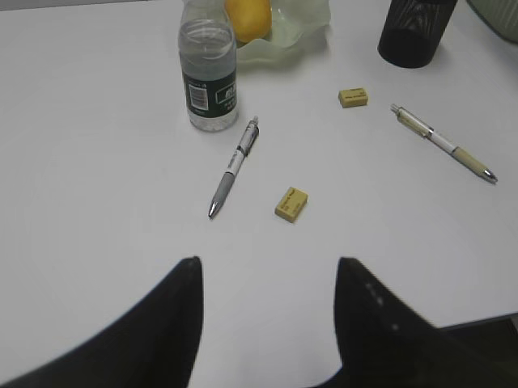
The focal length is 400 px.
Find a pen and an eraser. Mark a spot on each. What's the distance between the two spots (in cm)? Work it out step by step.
Pen: at (232, 168), depth ≈ 42.9 cm
Eraser: at (291, 204), depth ≈ 40.1 cm
Gap across the image ≈ 7.2 cm
Depth gap = 42.9 − 40.1 = 2.8 cm
Total distance = √(gap across the image² + depth gap²) = √(7.2² + 2.8²) = 7.7 cm
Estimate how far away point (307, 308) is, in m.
0.35
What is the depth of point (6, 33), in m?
0.59
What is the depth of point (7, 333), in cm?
32.9
